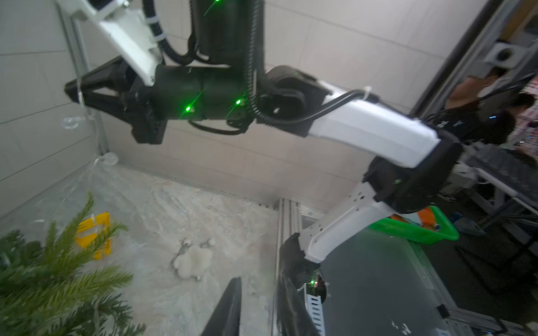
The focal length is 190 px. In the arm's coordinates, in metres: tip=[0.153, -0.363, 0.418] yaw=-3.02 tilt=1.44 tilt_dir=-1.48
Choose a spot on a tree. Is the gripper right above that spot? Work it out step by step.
Tree: pixel (43, 287)
Spot straight below the gripper: below the picture
Offset right in the picture ≈ -0.180 m
Offset up in the picture ≈ 0.038 m
Picture right, in the arm's axes = (cos(yaw), sin(yaw)) = (cos(-3.02), sin(-3.02)) = (-0.993, -0.121)
Picture up, in the arm's axes = (-sin(yaw), cos(yaw)) = (0.121, -0.993)
Move = offset right * picture right + offset up * picture up = -0.180 * (-0.993, -0.121) + 0.038 * (0.121, -0.993) = (0.183, -0.016) m
Target = tip + move = (0.153, -0.363) + (0.183, -0.016) = (0.336, -0.379) m
Length of the move = sqrt(0.183^2 + (-0.016)^2) = 0.184 m
Lined up (within 0.02 m)? 0.184 >= 0.02, so no
